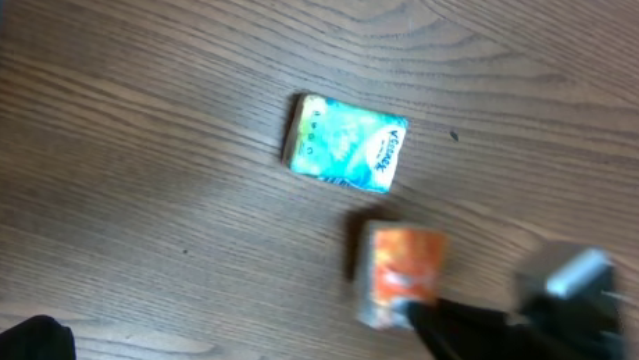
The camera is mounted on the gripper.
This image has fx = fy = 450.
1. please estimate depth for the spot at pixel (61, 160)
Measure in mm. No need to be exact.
283 millimeters
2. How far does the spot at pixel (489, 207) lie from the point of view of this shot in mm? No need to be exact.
375 millimeters
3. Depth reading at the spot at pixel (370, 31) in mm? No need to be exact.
323 millimeters
